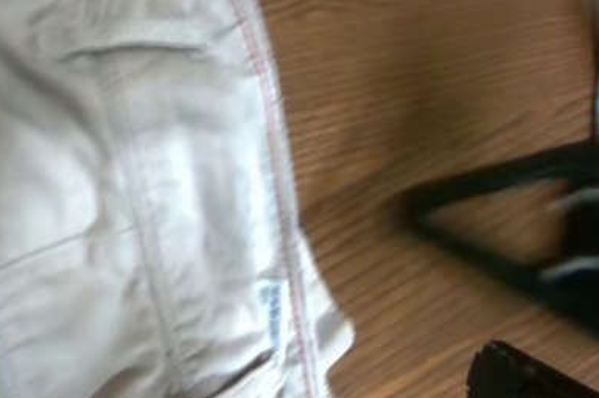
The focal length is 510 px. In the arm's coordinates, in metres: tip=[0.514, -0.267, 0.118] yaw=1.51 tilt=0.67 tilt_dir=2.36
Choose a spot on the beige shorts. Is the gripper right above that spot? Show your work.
Beige shorts: at (11, 164)
Going straight down, the gripper lands at: (92, 270)
Gap right in the image ≈ -0.031 m
Gap up in the image ≈ 0.041 m
Image right, in the arm's axes = (cos(yaw), sin(yaw)) = (cos(1.51), sin(1.51)) = (0.061, 0.998)
Image up, in the arm's axes = (-sin(yaw), cos(yaw)) = (-0.998, 0.061)
Move = gap right × image right + gap up × image up = -0.031 × (0.061, 0.998) + 0.041 × (-0.998, 0.061) = (-0.043, -0.028) m
Goal = tip + move = (0.514, -0.267) + (-0.043, -0.028) = (0.471, -0.295) m
Length of the move = √((-0.043)² + (-0.028)²) = 0.051 m
Lined up (within 0.02 m)? 0.051 ≥ 0.02, so no
